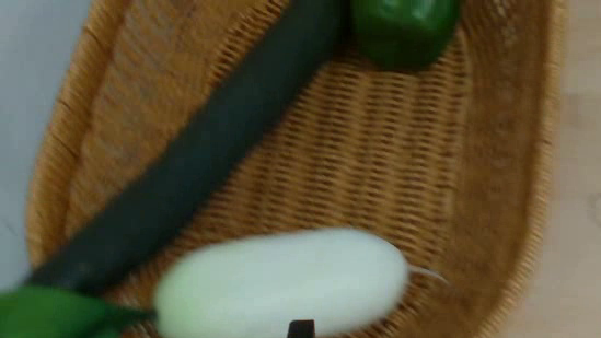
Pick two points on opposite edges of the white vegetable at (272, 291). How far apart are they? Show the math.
Actual size ≈ 13.1 cm
Edge pixels: (156, 318), (406, 261)
Apparent size = √((406 - 156)² + (318 - 261)²) = 256 px
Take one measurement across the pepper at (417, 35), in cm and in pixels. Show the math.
Actual size ≈ 6.0 cm
Edge pixels: (354, 35), (452, 35)
Apparent size = 452 - 354 = 98 px
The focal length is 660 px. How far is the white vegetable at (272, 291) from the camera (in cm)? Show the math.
Distance from the camera = focal length × actual size / apparent size = 660 × 13.1 / 256 = 33.8 cm
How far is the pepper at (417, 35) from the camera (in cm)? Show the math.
Distance from the camera = focal length × actual size / apparent size = 660 × 6.0 / 98 = 40.4 cm
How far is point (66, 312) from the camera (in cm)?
29.9
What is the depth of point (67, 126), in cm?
36.9
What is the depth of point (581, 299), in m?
0.368
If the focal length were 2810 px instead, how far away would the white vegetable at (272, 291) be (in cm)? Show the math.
Distance from the camera = focal length × actual size / apparent size = 2810 × 13.1 / 256 = 143.8 cm
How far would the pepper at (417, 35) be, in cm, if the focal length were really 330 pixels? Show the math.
Distance from the camera = focal length × actual size / apparent size = 330 × 6.0 / 98 = 20.2 cm
